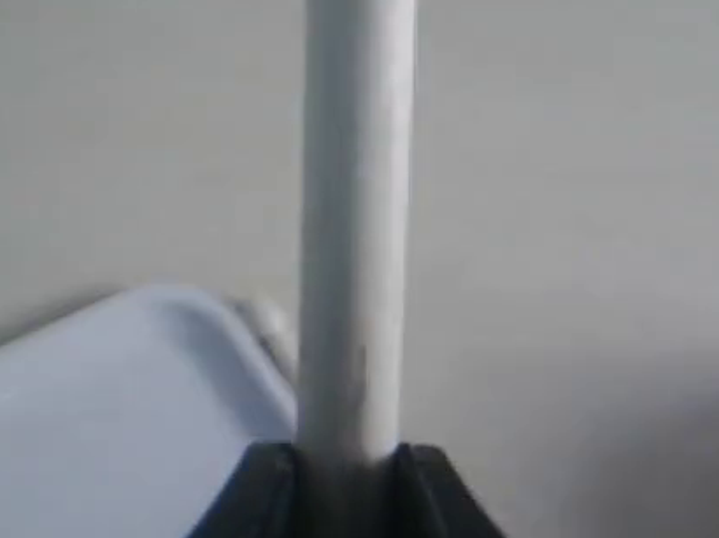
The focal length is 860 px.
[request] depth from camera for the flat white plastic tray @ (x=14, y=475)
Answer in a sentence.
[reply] The distance between the camera and the flat white plastic tray @ (x=14, y=475) comes out to 0.273 m.
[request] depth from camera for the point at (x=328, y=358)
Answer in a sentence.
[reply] The distance between the camera and the point at (x=328, y=358) comes out to 0.104 m.
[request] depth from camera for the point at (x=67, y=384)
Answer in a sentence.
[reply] The distance between the camera and the point at (x=67, y=384) comes out to 0.290 m.
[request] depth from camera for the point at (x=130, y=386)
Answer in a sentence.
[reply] The distance between the camera and the point at (x=130, y=386) comes out to 0.295 m.
